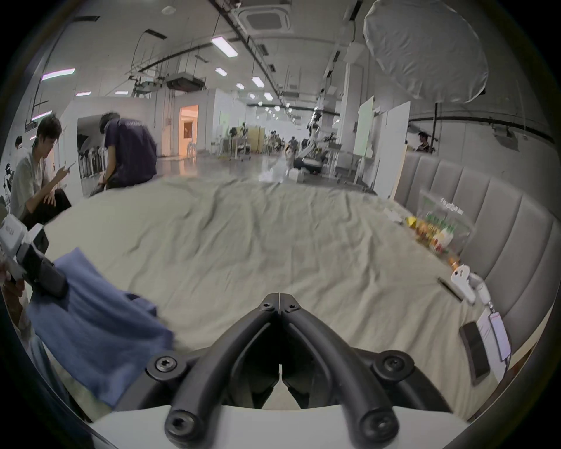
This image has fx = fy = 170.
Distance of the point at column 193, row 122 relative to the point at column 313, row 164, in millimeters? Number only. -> 5692
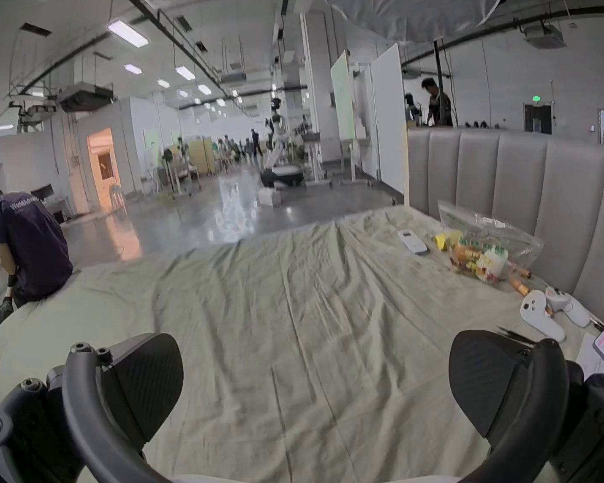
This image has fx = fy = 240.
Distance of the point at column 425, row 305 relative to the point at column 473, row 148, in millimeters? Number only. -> 488
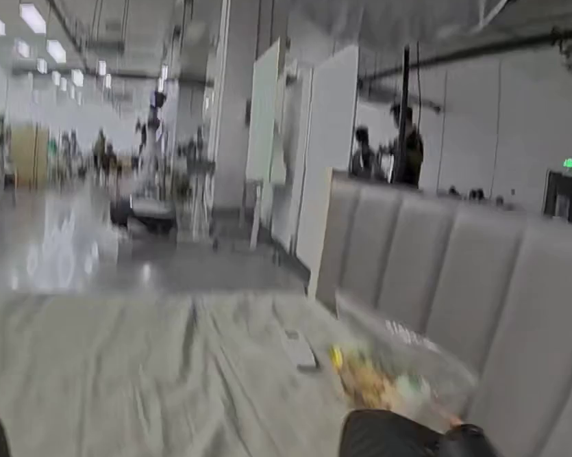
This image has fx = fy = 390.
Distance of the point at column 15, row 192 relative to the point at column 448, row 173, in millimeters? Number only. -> 8904
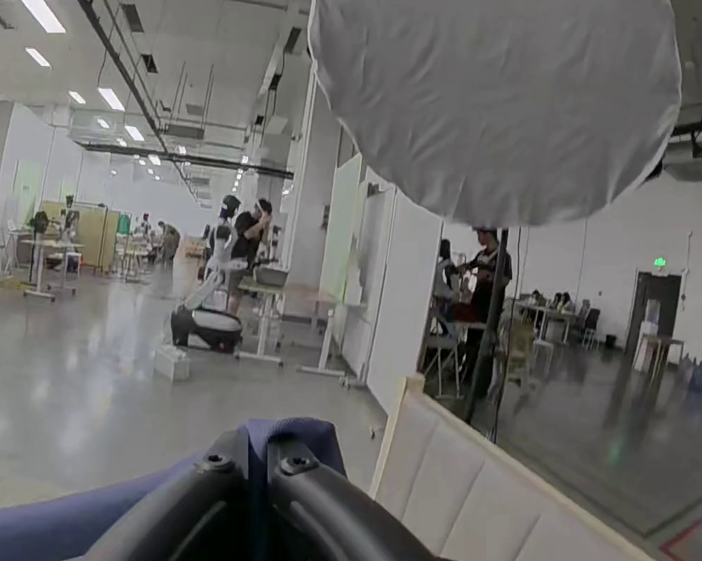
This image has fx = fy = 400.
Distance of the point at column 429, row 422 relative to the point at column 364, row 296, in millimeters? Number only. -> 3009
